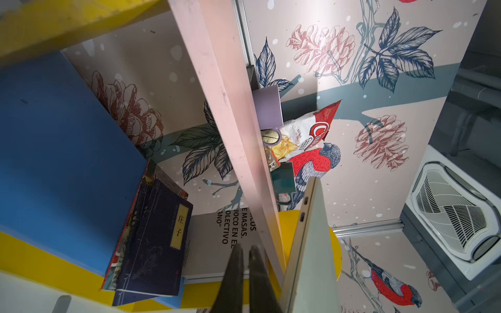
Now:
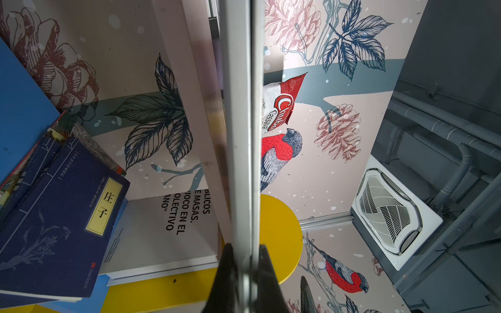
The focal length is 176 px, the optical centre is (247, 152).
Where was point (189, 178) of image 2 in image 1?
[234, 189]
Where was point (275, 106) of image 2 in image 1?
[311, 133]
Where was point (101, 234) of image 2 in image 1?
[179, 248]
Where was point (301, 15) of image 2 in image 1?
[333, 42]
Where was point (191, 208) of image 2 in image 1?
[240, 224]
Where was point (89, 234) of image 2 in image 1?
[172, 250]
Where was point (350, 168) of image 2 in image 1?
[397, 175]
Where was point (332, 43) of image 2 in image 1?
[368, 61]
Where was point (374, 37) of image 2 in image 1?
[418, 48]
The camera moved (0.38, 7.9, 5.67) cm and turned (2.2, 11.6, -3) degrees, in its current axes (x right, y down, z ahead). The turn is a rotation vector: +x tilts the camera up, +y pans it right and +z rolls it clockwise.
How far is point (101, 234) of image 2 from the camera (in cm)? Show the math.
In image 1: (179, 248)
Lens distortion: small, but non-square pixels can throw off triangulation
Depth by eye ≈ 29.2 cm
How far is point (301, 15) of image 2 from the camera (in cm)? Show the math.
In image 1: (333, 42)
Lens distortion: small, but non-square pixels can throw off triangulation
Depth by eye ≈ 42.0 cm
